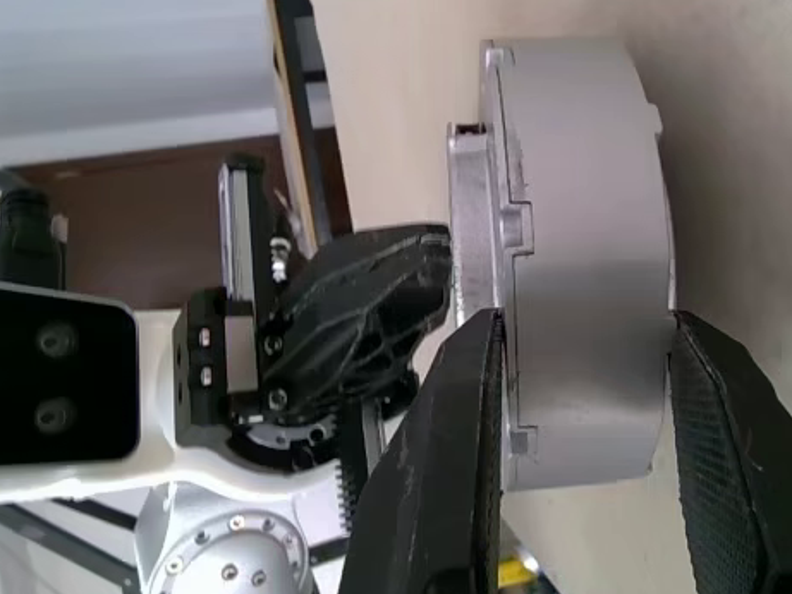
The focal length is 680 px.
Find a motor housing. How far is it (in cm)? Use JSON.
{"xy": [583, 258], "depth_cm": 9.1}
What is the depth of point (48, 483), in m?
0.150
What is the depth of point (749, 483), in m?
0.067
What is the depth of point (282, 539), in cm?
25.3
